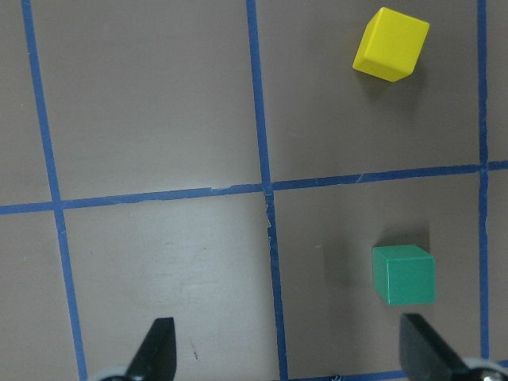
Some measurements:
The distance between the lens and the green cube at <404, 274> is 371 mm.
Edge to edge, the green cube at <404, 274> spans 64 mm.
